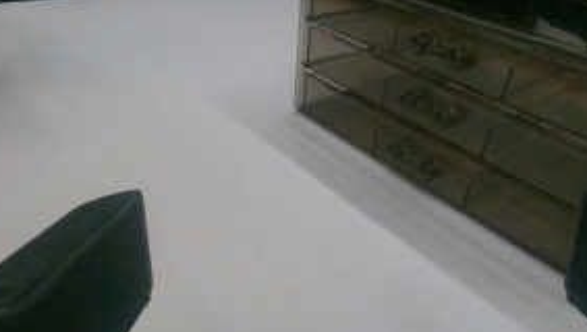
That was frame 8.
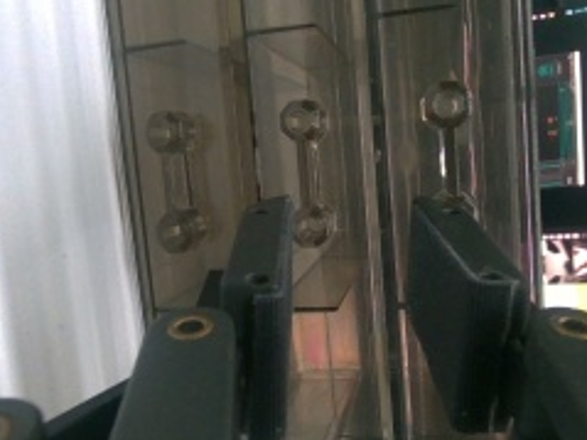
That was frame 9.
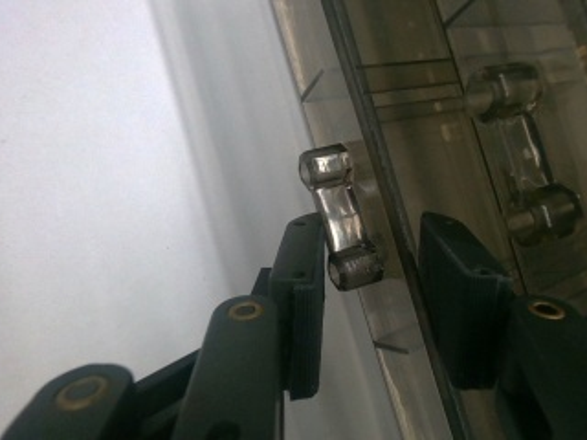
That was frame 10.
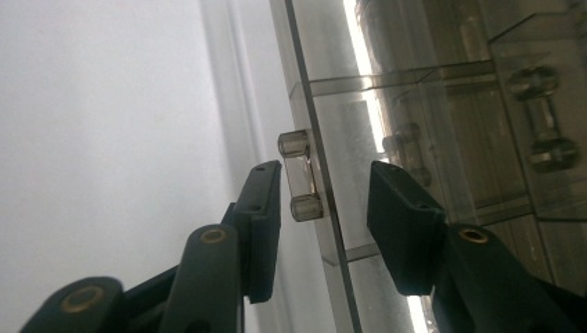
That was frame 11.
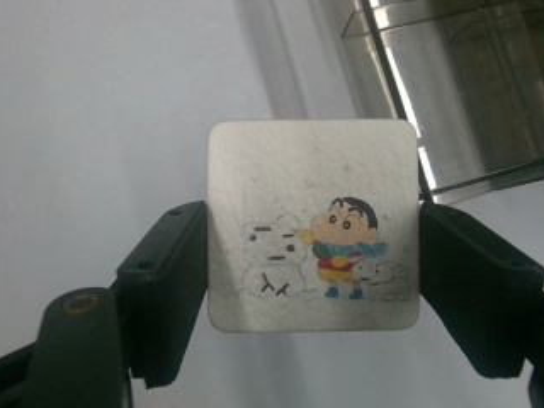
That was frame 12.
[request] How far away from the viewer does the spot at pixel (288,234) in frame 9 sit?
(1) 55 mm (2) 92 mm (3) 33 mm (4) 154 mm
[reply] 2
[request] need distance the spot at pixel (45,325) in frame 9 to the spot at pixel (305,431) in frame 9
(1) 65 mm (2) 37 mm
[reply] 1
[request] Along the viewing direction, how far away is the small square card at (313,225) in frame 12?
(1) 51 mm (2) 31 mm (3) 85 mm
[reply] 3
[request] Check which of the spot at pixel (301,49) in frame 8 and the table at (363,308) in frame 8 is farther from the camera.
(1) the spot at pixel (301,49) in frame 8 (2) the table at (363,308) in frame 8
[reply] 1
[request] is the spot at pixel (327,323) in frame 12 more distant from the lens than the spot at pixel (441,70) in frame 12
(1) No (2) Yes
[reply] 1
